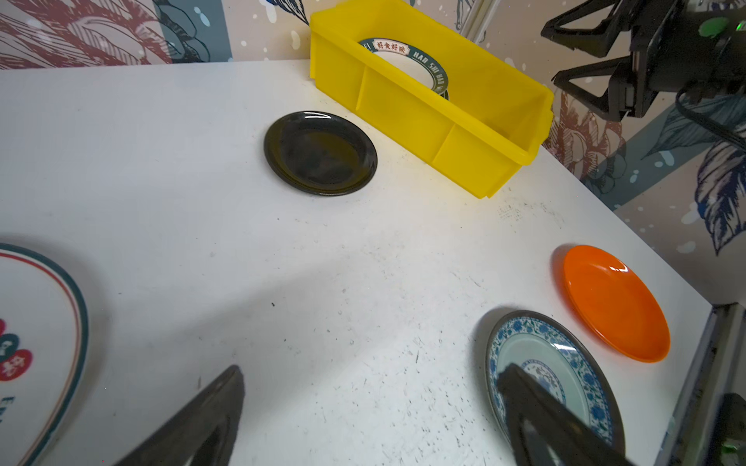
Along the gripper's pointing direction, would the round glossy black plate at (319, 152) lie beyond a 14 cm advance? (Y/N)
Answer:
Y
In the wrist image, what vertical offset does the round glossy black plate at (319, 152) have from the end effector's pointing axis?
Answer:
1 cm up
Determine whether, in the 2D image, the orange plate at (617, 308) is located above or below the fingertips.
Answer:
above
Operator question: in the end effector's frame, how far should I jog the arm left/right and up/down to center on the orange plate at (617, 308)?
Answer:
35 cm right, 17 cm down
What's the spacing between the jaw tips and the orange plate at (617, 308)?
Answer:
44 cm
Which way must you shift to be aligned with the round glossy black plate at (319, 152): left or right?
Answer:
left
